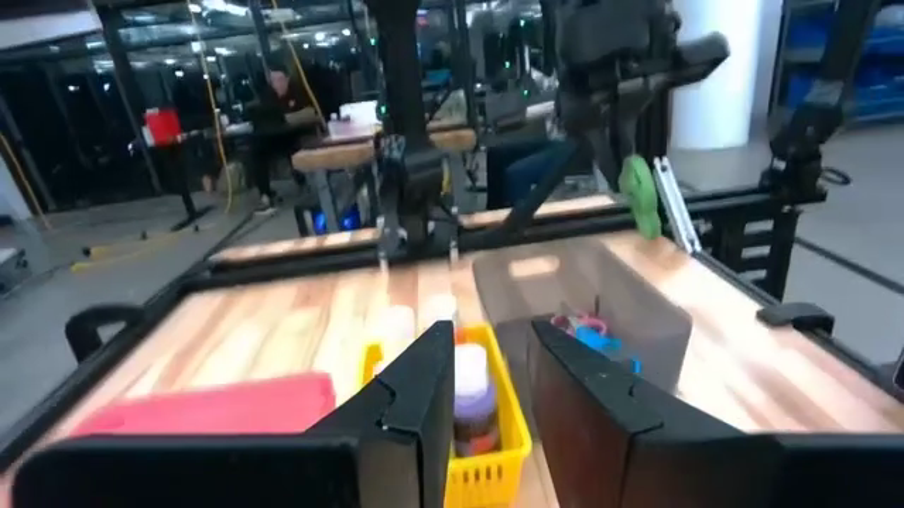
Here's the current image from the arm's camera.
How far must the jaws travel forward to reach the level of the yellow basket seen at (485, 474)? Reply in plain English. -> The remaining forward travel before the fingers are even with the yellow basket is 12.1 cm.
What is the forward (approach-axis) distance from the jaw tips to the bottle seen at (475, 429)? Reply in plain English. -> The forward offset of the bottle seen at (475, 429) from the gripper's fingertips along the gripper's pointing direction is 14.1 cm.
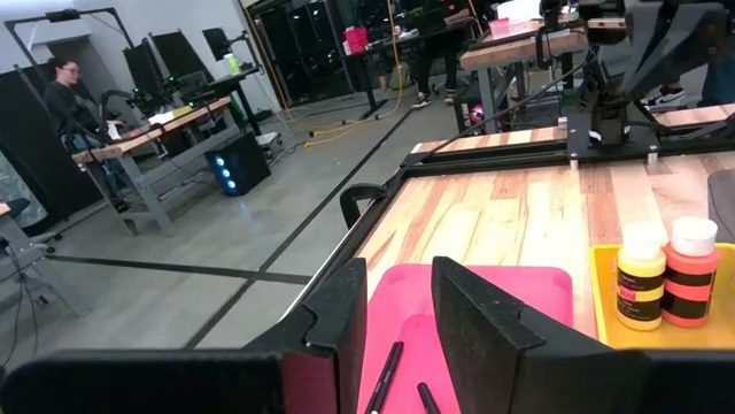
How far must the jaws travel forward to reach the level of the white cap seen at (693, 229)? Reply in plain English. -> The remaining forward travel before the fingers are even with the white cap seen at (693, 229) is 17.1 cm.
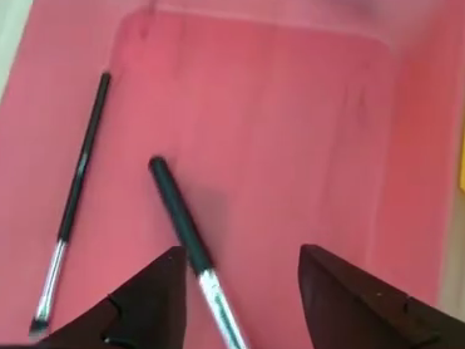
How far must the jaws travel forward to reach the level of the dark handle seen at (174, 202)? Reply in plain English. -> The remaining forward travel before the fingers are even with the dark handle seen at (174, 202) is 10.5 cm.
